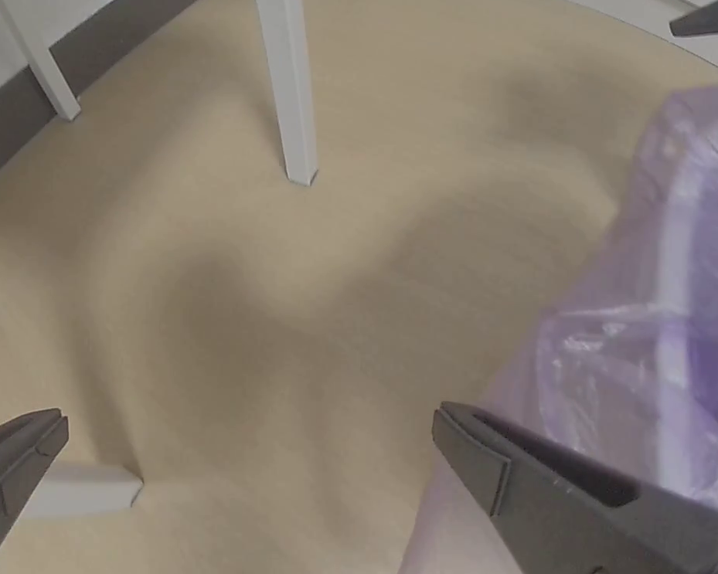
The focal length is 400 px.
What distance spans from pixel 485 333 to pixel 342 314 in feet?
0.400

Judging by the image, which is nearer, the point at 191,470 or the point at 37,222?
the point at 191,470

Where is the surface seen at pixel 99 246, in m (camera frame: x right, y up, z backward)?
(-0.267, 0.035, -0.355)

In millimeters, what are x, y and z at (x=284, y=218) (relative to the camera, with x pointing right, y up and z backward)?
(-71, 66, -382)

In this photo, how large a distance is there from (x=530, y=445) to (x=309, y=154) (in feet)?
1.099

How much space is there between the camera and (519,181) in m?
0.416

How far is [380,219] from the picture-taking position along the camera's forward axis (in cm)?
38.7

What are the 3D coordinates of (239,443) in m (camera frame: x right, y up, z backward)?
(-0.087, -0.124, -0.298)

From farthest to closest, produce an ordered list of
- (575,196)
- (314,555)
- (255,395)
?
(575,196) > (255,395) > (314,555)

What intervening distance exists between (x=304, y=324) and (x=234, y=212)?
138 mm

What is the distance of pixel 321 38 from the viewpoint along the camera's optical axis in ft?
1.681

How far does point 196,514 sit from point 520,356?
0.928 ft

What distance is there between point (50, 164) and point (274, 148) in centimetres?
30.4

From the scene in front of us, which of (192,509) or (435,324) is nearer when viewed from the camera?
(192,509)

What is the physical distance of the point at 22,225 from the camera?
14.07 inches

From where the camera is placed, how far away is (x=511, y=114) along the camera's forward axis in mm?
458

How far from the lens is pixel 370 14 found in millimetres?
543

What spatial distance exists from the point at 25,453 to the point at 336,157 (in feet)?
1.305

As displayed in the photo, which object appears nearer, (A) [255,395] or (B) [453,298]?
(A) [255,395]

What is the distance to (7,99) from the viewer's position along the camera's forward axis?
1.139ft

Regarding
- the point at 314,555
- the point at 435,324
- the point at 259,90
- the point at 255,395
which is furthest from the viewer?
the point at 259,90

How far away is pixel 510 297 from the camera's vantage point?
1.190ft

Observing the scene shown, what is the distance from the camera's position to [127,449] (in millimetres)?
284
